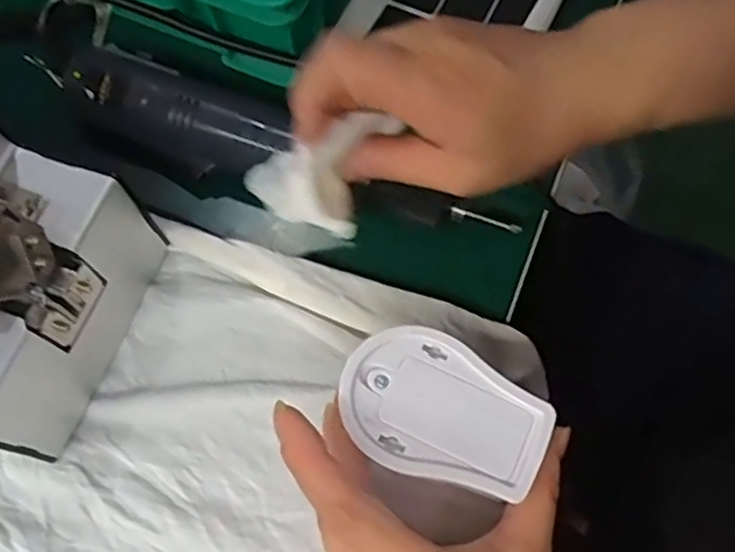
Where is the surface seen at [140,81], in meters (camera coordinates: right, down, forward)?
(-0.128, -0.110, 0.389)

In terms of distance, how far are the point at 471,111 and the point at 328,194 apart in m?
0.07

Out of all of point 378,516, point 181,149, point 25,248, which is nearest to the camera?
point 378,516

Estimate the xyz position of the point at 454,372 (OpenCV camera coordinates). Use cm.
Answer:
(3.8, 4.2, 30.2)

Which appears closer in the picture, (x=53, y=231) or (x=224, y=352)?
(x=53, y=231)

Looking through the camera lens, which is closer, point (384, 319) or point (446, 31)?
point (446, 31)

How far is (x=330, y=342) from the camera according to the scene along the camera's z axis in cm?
35.6

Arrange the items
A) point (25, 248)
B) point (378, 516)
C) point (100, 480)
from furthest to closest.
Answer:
point (100, 480), point (25, 248), point (378, 516)

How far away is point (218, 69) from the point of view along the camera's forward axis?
1.392 ft

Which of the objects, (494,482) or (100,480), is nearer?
(494,482)

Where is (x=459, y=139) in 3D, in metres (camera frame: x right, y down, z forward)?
(0.036, -0.053, 0.271)

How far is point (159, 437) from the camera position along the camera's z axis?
1.143ft

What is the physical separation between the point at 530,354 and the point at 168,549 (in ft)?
0.66

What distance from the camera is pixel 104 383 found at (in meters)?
0.36

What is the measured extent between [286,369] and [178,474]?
7.4 cm

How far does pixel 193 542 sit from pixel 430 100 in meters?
0.23

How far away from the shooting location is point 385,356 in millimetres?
304

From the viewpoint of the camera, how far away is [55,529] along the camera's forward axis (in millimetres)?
334

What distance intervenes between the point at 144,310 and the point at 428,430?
0.554 feet

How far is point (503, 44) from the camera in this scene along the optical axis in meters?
0.27

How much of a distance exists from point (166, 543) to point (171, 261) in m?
0.15

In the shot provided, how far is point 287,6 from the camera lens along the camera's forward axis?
1.180 feet

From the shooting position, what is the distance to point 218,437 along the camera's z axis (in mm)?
346
